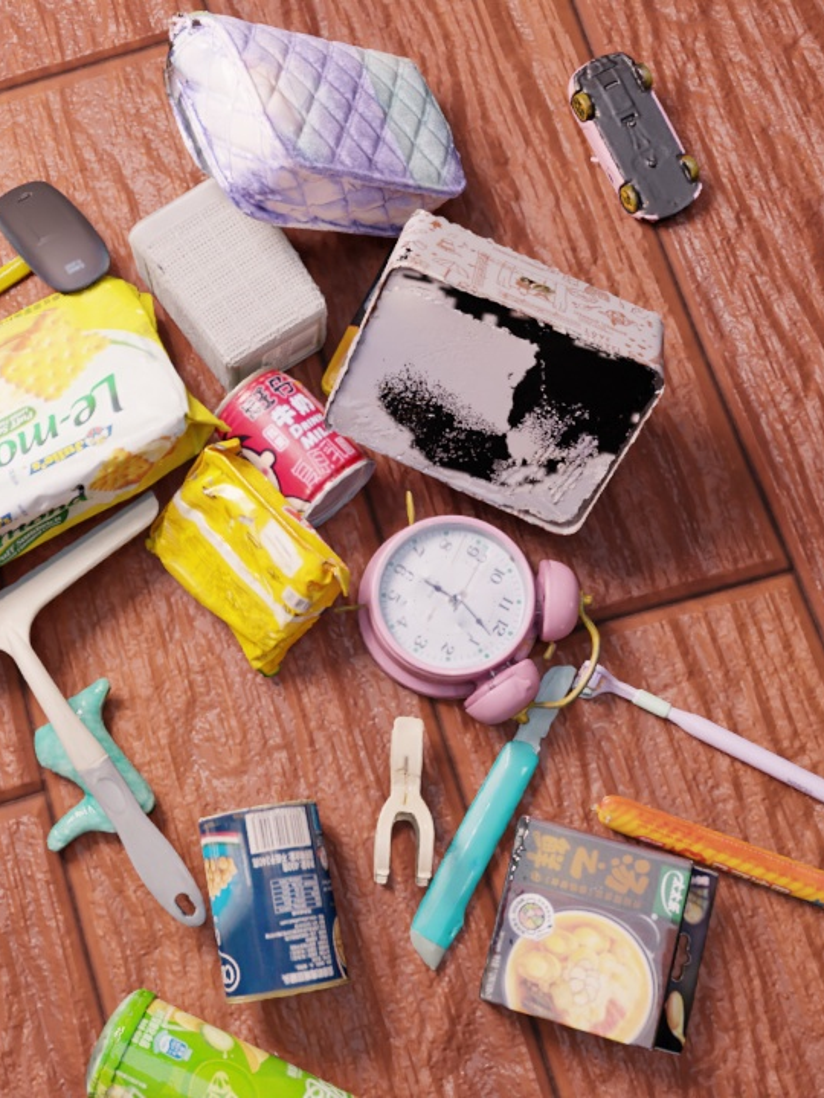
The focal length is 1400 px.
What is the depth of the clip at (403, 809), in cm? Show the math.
Edge pixels: (395, 718), (387, 882)
True span ≈ 10.0 cm
Span in the image = √((395 - 387)² + (882 - 718)²) = 164 px
Distance = focal length · true span / span in the image = 1400 · 10.0 / 164 = 85.4 cm
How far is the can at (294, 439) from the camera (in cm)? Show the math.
Edge pixels: (241, 380), (348, 501)
True span ≈ 10.5 cm
Span in the image = √((348 - 241)² + (501 - 380)²) = 162 px
Distance = focal length · true span / span in the image = 1400 · 10.5 / 162 = 90.7 cm
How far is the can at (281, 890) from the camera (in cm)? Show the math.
Edge pixels: (253, 807), (285, 996)
True span ≈ 11.5 cm
Span in the image = √((285 - 253)² + (996 - 807)²) = 192 px
Distance = focal length · true span / span in the image = 1400 · 11.5 / 192 = 83.9 cm
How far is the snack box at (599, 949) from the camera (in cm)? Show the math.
Edge pixels: (498, 913), (701, 958)
True span ≈ 12.5 cm
Span in the image = √((701 - 498)² + (958 - 913)²) = 208 px
Distance = focal length · true span / span in the image = 1400 · 12.5 / 208 = 84.1 cm
